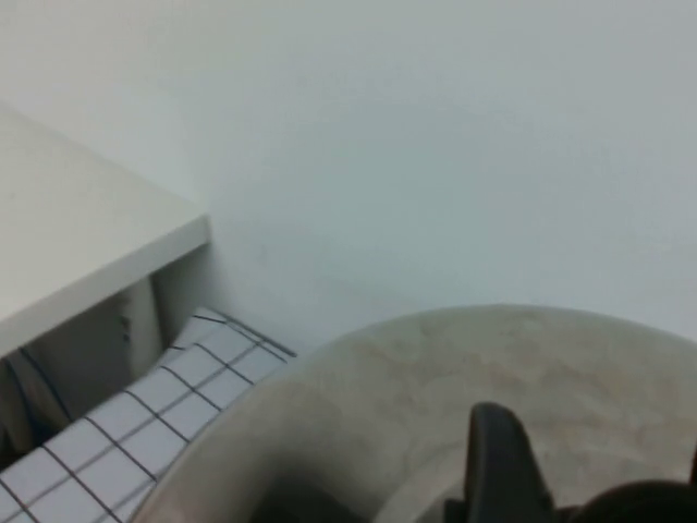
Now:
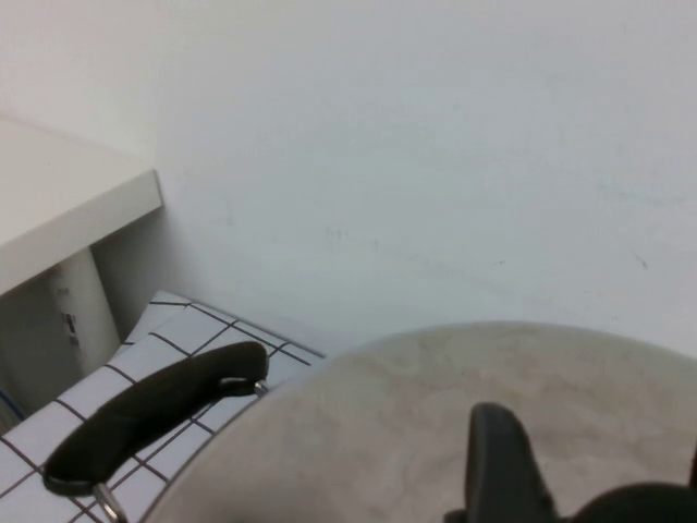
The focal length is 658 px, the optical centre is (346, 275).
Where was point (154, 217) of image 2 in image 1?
[201, 250]
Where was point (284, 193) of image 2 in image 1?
[311, 253]
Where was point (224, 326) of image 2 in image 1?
[253, 344]
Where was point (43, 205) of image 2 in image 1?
[119, 238]
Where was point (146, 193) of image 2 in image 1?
[197, 232]
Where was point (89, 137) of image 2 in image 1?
[155, 181]
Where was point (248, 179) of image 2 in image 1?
[284, 238]
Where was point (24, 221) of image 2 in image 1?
[106, 252]
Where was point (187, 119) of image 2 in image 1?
[240, 186]
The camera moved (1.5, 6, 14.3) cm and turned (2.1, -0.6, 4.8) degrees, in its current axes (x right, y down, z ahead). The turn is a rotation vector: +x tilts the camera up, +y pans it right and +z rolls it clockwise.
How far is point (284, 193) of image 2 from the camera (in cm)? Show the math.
In image 1: (311, 253)
Lens distortion: small
With the camera's turn undone = (311, 253) rotated by (-2.1, 0.6, -4.8) degrees = (317, 280)
Parallax in y = 280 - 193 = 87 px
Pixels from centre = 280 - 275 = 5 px
Depth = (focal length · move down - pixels from centre · move ahead) / parallax = (658 · 6 - 5 · 14.3) / 87 = (3948 - 71.5) / 87 = 3876.5 / 87 = 44.6 cm
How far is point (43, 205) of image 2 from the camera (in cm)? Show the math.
In image 1: (119, 238)
Lens distortion: small
With the camera's turn undone = (119, 238) rotated by (-2.1, 0.6, -4.8) degrees = (126, 281)
Parallax in x = 126 - 43 = 83 px
Pixels from centre = 126 - 346 = -220 px
Depth = (focal length · move right - pixels from centre · move ahead) / parallax = (658 · 1.5 - (-220) · 14.3) / 83 = (987 - (-3146)) / 83 = 4133 / 83 = 49.8 cm
